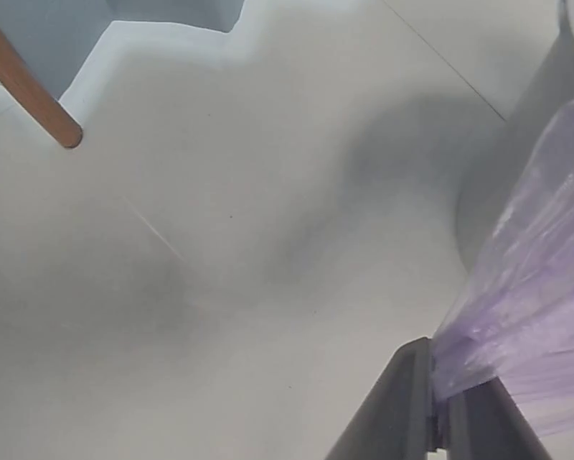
<question>Need depth of point x=410, y=224 from the camera. [cm] Format: JSON</question>
<answer>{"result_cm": 33.5}</answer>
<question>From this vantage point, how far off is point x=412, y=120 (cm)? Format: JSON</question>
<answer>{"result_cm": 37.0}</answer>
<question>Give me the depth of point x=517, y=9. [cm] Format: JSON</question>
<answer>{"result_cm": 42.3}</answer>
<question>What distance separates point x=125, y=1 from the camera (cm)? Format: JSON</question>
<answer>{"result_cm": 37.2}</answer>
